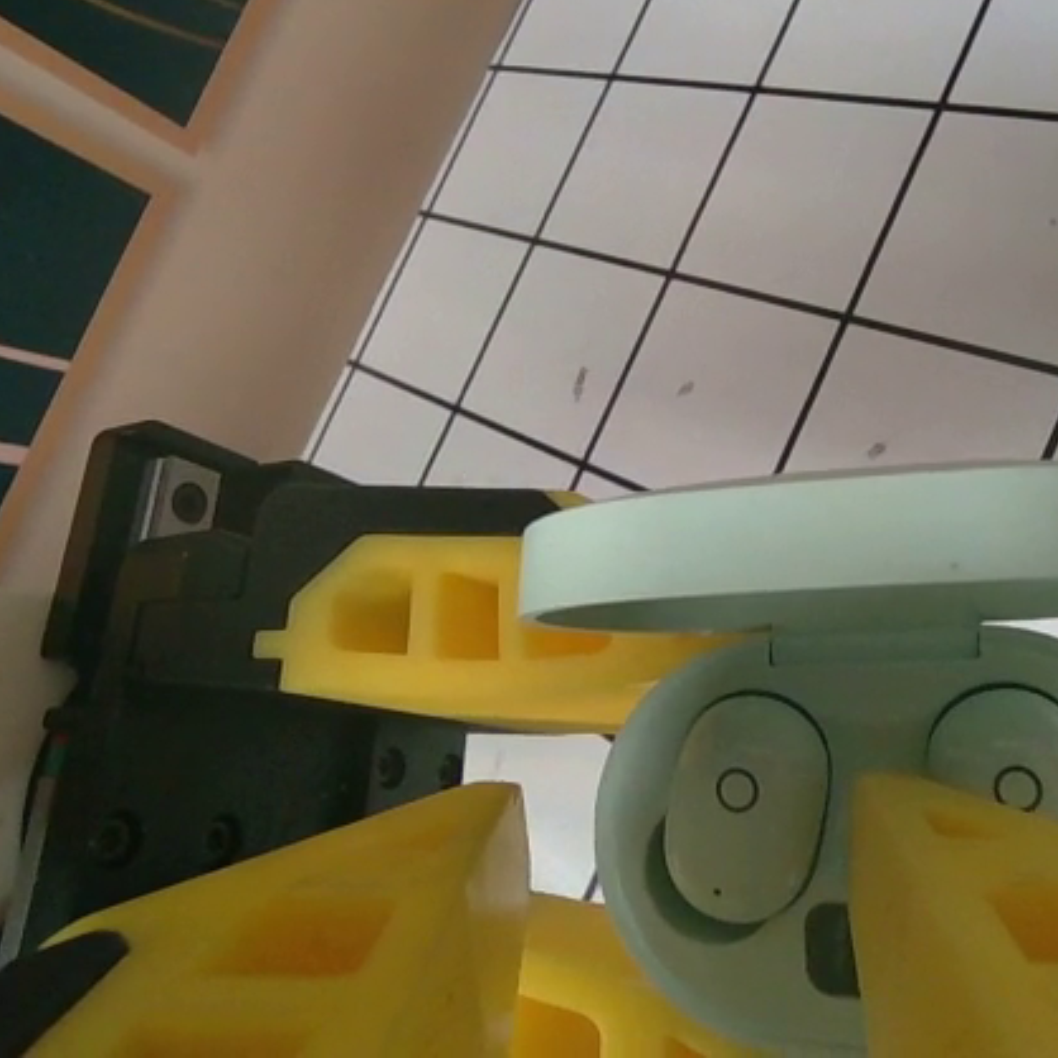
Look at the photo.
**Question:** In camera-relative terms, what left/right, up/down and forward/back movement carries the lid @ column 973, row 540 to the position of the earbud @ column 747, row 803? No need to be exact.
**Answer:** Left by 0.01 metres / down by 0.03 metres / forward by 0.03 metres.

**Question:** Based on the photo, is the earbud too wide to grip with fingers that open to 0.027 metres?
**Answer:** No.

